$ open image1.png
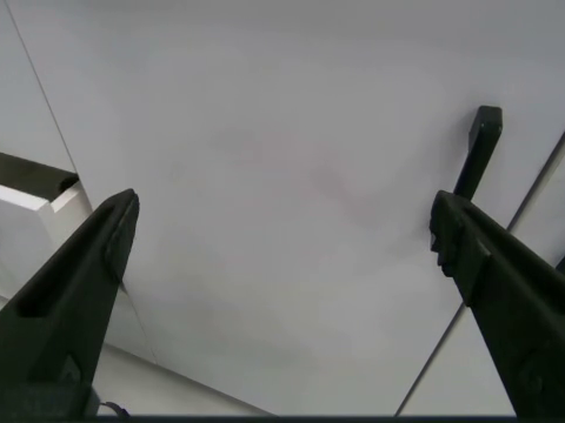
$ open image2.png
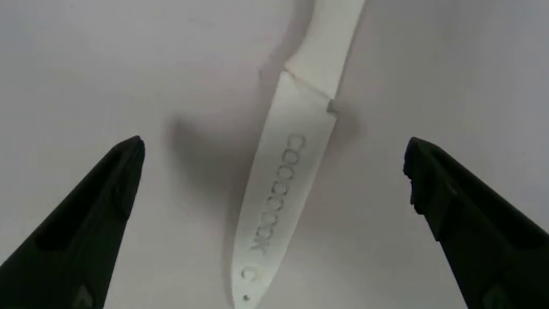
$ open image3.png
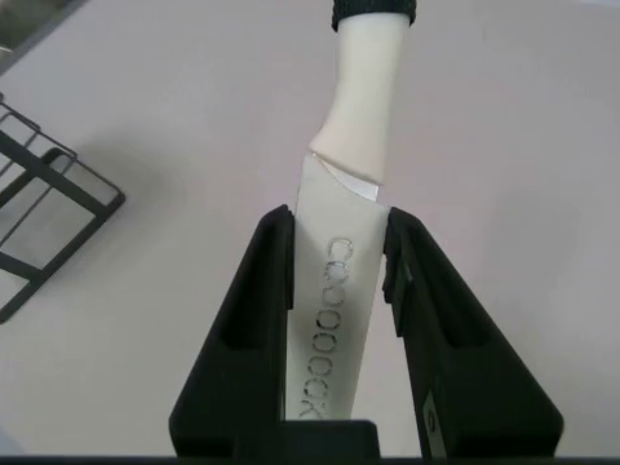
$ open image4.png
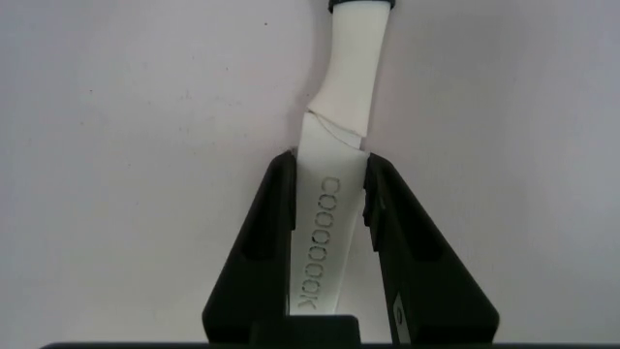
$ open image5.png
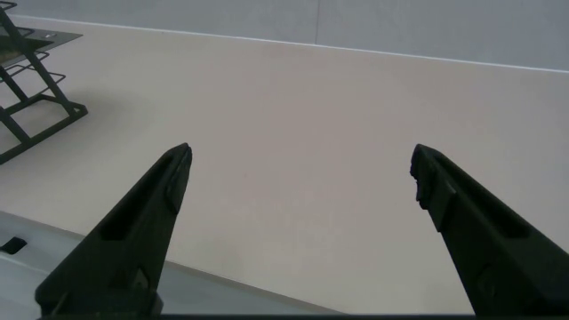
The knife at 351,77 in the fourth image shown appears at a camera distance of 119 millimeters.
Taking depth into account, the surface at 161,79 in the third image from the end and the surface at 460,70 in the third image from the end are 328 millimeters apart.
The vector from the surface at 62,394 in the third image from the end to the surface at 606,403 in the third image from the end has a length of 405 millimeters.
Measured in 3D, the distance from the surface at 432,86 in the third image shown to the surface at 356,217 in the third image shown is 349 millimeters.
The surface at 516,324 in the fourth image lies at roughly 153 millimeters from the camera.
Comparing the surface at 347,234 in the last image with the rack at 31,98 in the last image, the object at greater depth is the rack at 31,98 in the last image.
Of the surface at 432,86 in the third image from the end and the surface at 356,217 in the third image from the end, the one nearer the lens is the surface at 356,217 in the third image from the end.
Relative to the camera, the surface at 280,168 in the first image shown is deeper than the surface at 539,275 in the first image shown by 206 millimeters.
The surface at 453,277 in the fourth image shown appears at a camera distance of 75 millimeters.
